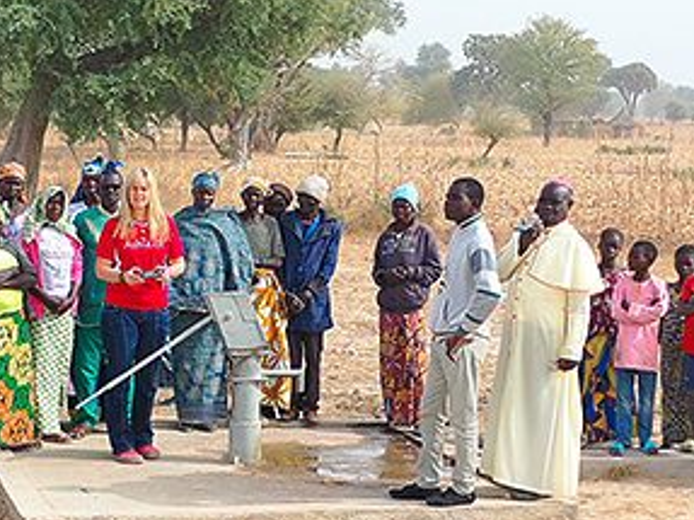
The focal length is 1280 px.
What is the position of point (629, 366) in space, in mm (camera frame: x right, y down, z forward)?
(1696, 649, 8144)

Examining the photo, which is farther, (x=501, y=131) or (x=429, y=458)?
(x=501, y=131)

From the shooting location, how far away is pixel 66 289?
754 centimetres

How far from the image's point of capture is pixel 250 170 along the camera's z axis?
1413 inches

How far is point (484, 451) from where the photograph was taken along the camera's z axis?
702cm

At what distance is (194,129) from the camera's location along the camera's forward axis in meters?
69.7

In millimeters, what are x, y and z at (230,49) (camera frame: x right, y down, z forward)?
(-1954, -3554, 21696)

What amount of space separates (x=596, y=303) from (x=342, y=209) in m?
12.9

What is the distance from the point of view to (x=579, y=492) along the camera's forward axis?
771 cm

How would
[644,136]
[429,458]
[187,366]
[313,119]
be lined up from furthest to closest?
[644,136] → [313,119] → [187,366] → [429,458]

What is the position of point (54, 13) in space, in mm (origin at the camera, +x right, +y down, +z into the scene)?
(-4648, -3954, 20154)

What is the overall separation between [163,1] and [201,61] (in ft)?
5.97

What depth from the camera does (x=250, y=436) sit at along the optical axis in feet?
24.3

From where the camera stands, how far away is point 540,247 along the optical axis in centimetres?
668

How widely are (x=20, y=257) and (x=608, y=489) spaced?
368 cm

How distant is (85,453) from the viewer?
7489 millimetres

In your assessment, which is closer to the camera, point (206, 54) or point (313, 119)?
point (206, 54)

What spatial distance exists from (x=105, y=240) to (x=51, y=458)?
133cm

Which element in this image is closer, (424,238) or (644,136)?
(424,238)

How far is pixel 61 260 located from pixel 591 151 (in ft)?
162

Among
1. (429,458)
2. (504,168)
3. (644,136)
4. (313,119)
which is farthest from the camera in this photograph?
(644,136)

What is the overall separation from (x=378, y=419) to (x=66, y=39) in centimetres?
1302

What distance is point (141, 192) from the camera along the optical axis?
6.98 m
